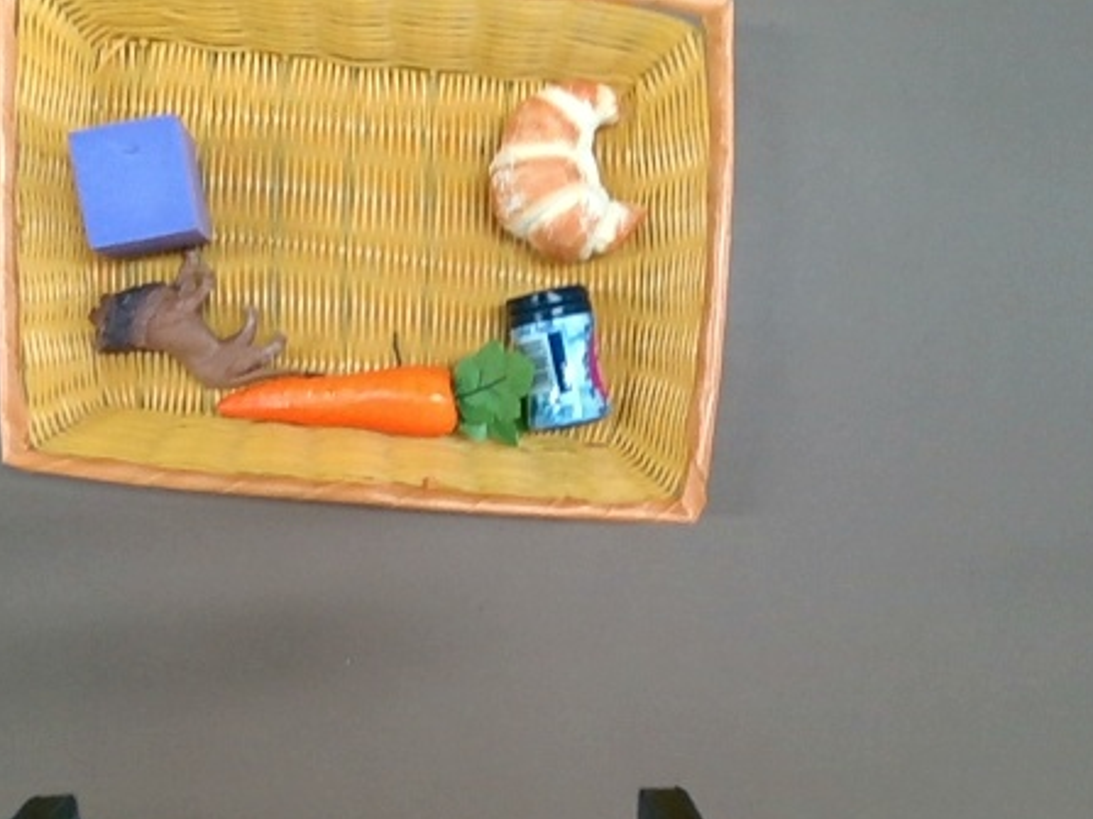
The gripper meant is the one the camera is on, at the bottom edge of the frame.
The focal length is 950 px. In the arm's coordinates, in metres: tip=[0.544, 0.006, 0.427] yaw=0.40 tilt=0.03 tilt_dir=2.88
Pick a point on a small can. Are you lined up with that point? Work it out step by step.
Small can: pixel (548, 321)
Where the gripper would land: (417, 505)
Offset right in the image ≈ 0.074 m
Offset up in the image ≈ 0.101 m
Image right, in the arm's axes = (cos(yaw), sin(yaw)) = (cos(0.40), sin(0.40)) = (0.921, 0.389)
Image up, in the arm's axes = (-sin(yaw), cos(yaw)) = (-0.389, 0.921)
Move = offset right × image right + offset up × image up = 0.074 × (0.921, 0.389) + 0.101 × (-0.389, 0.921) = (0.029, 0.122) m
New position = tip + move = (0.544, 0.006) + (0.029, 0.122) = (0.573, 0.128) m
Length of the move = √(0.029² + 0.122²) = 0.125 m
Lined up (within 0.02 m)? 0.125 ≥ 0.02, so no
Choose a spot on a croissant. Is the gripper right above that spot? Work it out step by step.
Croissant: pixel (553, 201)
Where the gripper would land: (417, 505)
Offset right in the image ≈ 0.077 m
Offset up in the image ≈ 0.167 m
Image right, in the arm's axes = (cos(yaw), sin(yaw)) = (cos(0.40), sin(0.40)) = (0.921, 0.389)
Image up, in the arm's axes = (-sin(yaw), cos(yaw)) = (-0.389, 0.921)
Move = offset right × image right + offset up × image up = 0.077 × (0.921, 0.389) + 0.167 × (-0.389, 0.921) = (0.006, 0.184) m
New position = tip + move = (0.544, 0.006) + (0.006, 0.184) = (0.550, 0.190) m
Length of the move = √(0.006² + 0.184²) = 0.184 m
Lined up (within 0.02 m)? 0.184 ≥ 0.02, so no
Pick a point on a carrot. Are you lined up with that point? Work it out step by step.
Carrot: pixel (402, 402)
Where the gripper would land: (417, 505)
Offset right in the image ≈ -0.010 m
Offset up in the image ≈ 0.056 m
Image right, in the arm's axes = (cos(yaw), sin(yaw)) = (cos(0.40), sin(0.40)) = (0.921, 0.389)
Image up, in the arm's axes = (-sin(yaw), cos(yaw)) = (-0.389, 0.921)
Move = offset right × image right + offset up × image up = -0.010 × (0.921, 0.389) + 0.056 × (-0.389, 0.921) = (-0.031, 0.048) m
New position = tip + move = (0.544, 0.006) + (-0.031, 0.048) = (0.513, 0.054) m
Length of the move = √((-0.031)² + 0.048²) = 0.057 m
Lined up (within 0.02 m)? 0.057 ≥ 0.02, so no
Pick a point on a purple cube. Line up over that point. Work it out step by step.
Purple cube: pixel (135, 169)
Where the gripper would land: (417, 505)
Offset right in the image ≈ -0.150 m
Offset up in the image ≈ 0.185 m
Image right, in the arm's axes = (cos(yaw), sin(yaw)) = (cos(0.40), sin(0.40)) = (0.921, 0.389)
Image up, in the arm's axes = (-sin(yaw), cos(yaw)) = (-0.389, 0.921)
Move = offset right × image right + offset up × image up = -0.150 × (0.921, 0.389) + 0.185 × (-0.389, 0.921) = (-0.210, 0.112) m
New position = tip + move = (0.544, 0.006) + (-0.210, 0.112) = (0.334, 0.118) m
Length of the move = √((-0.210)² + 0.112²) = 0.238 m
Lined up already (within 0.02 m)? 0.238 ≥ 0.02, so no
